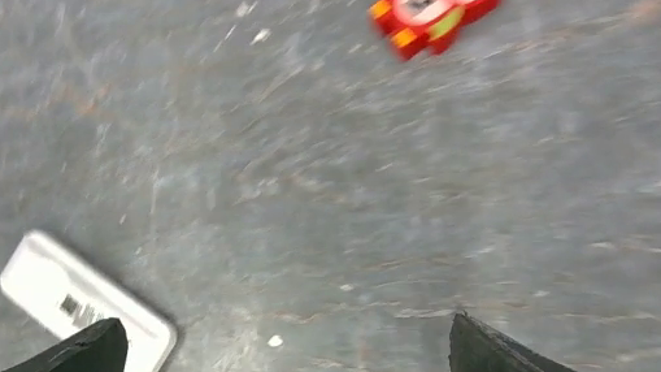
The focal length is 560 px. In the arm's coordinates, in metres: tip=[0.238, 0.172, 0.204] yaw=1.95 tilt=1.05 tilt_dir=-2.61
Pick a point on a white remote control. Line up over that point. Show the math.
White remote control: at (51, 282)
Spot straight below the gripper: (368, 341)
Error right in the image ≈ -0.206 m
Error up in the image ≈ 0.038 m
Image right, in the arm's axes = (cos(yaw), sin(yaw)) = (cos(1.95), sin(1.95)) = (-0.370, 0.929)
Image up, in the arm's axes = (-sin(yaw), cos(yaw)) = (-0.929, -0.370)
Move = error right · image right + error up · image up = -0.206 · (-0.370, 0.929) + 0.038 · (-0.929, -0.370) = (0.041, -0.205) m
Goal = tip + move = (0.238, 0.172) + (0.041, -0.205) = (0.279, -0.033) m
Length of the move = √(0.041² + (-0.205)²) = 0.209 m
Lined up before the move (within 0.02 m)? 0.209 ≥ 0.02, so no
